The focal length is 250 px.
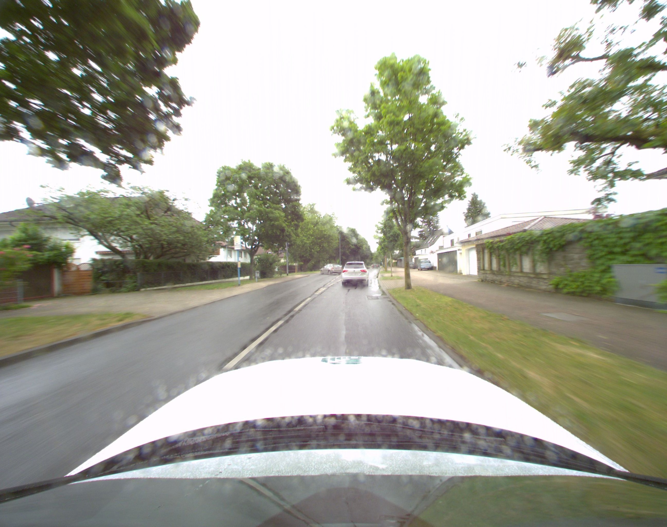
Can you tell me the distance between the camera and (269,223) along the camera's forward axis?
2008cm

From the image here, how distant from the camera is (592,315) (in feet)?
17.0

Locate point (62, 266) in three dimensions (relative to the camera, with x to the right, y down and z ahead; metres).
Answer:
(-16.92, 0.30, 15.32)

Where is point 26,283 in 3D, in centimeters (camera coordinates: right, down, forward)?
(-1177, 80, 943)

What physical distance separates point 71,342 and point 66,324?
2.15 meters

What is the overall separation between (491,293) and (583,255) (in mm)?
2737

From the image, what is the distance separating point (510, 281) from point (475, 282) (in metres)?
2.04

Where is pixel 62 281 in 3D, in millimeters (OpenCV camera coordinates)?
(-16936, 1163, 15331)

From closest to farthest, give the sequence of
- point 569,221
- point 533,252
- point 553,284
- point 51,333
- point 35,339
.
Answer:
point 35,339 → point 51,333 → point 569,221 → point 553,284 → point 533,252

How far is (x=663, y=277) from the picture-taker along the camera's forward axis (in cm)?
530

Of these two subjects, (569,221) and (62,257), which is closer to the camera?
(569,221)

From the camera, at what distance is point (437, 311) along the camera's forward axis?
7009 millimetres

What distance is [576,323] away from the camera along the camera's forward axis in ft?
15.5

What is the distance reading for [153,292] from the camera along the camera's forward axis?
14.3 metres

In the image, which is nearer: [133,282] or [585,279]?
[585,279]

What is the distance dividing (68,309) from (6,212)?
27.4 metres

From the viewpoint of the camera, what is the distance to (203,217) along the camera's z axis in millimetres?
19062

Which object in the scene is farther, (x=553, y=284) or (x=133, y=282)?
(x=133, y=282)

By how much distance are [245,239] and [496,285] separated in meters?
18.8

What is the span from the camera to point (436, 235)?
232 ft

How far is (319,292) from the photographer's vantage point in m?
13.0

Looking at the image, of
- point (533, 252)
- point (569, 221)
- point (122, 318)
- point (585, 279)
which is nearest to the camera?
point (122, 318)

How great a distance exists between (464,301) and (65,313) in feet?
41.3
